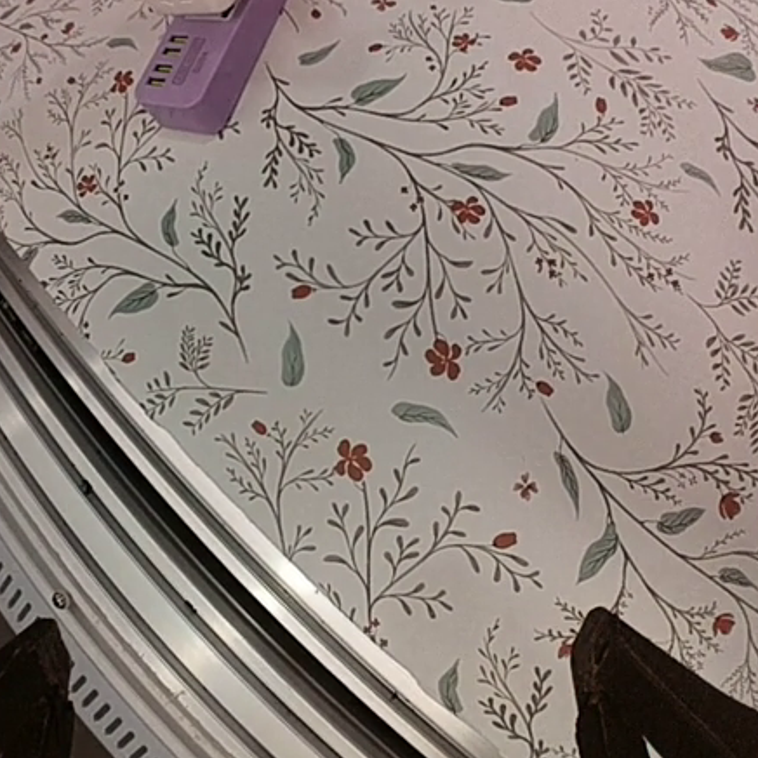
If the gripper moved sideways into the purple power strip at 197,75, which side of the gripper, right or left, would trail behind the contact, as the camera sees it?
Right
If the next step is grabbing the purple power strip at 197,75, which way, right or left in the camera image, should the gripper head?
Left
